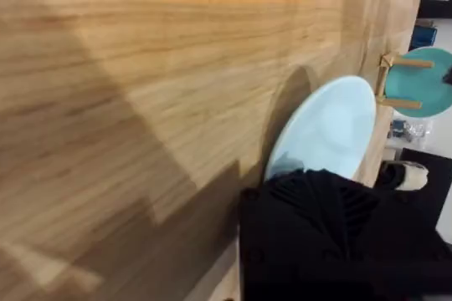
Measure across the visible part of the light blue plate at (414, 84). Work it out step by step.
Real size: about 11.3 cm
Edge pixels: (418, 49), (426, 116)
Size in the image = sqrt((426 - 418)^2 + (116 - 49)^2) = 67 px
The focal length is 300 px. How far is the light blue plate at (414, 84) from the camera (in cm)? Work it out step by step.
Depth = focal length * real size / size in the image = 300 * 11.3 / 67 = 50.6 cm
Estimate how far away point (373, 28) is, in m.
0.38
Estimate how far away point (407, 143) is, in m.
2.19
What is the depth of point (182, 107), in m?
0.11
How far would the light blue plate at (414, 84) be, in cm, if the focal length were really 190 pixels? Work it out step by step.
Depth = focal length * real size / size in the image = 190 * 11.3 / 67 = 32.0 cm
